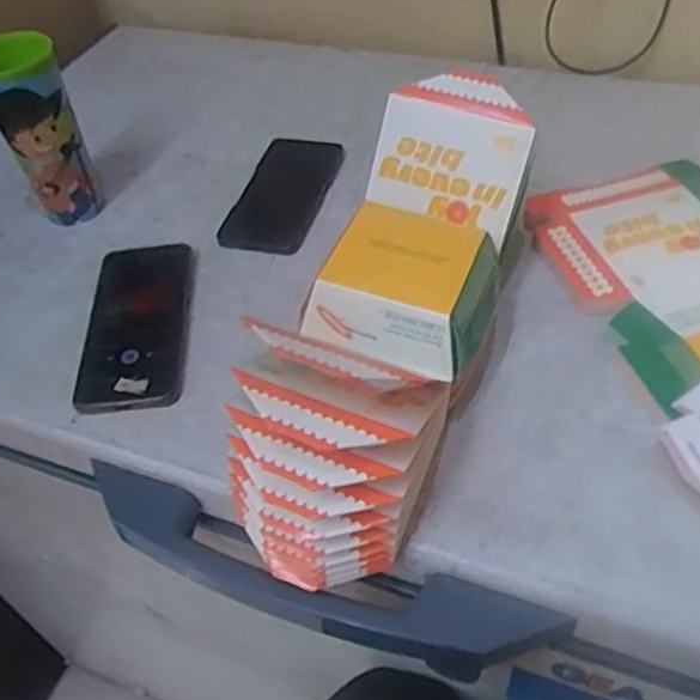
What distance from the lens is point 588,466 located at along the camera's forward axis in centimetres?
48.6

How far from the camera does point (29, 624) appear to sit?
1089 millimetres

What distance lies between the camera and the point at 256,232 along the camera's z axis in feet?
2.187

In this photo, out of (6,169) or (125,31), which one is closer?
(6,169)

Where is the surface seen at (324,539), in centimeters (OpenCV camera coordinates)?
(-1.4, 10.5, 40.6)

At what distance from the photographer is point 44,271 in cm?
67.5

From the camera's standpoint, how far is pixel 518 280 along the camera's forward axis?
59.8 cm

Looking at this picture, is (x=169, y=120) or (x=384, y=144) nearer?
(x=384, y=144)

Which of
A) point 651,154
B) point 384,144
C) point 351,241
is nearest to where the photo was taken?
point 351,241

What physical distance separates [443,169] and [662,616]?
12.73 inches

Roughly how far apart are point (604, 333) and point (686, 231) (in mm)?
128

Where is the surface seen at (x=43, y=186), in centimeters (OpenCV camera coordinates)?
(-27.1, -14.5, 65.1)

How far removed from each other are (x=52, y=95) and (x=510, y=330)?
16.46 inches

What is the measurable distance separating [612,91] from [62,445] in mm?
642

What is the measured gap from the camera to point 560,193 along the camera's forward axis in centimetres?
63.8

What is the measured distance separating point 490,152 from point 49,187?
39.0cm

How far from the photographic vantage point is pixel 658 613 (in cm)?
41.9

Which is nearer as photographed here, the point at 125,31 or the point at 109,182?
the point at 109,182

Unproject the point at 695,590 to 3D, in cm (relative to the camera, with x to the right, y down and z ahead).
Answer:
(19.9, 13.8, 42.4)

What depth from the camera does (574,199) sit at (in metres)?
0.635

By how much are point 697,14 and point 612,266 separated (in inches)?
13.98

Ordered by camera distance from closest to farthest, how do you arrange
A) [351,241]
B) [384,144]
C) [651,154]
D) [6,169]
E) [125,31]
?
[351,241] < [384,144] < [651,154] < [6,169] < [125,31]

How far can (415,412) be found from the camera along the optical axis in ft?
1.318
